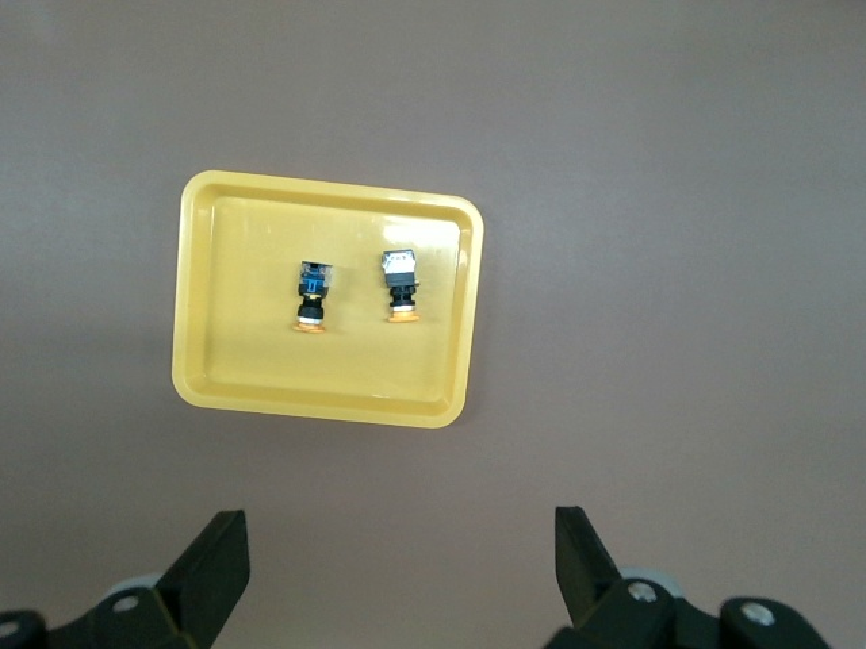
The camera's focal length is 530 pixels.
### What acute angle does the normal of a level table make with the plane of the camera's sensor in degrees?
About 84 deg

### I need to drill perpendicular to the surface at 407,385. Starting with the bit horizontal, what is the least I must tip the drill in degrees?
About 89 deg

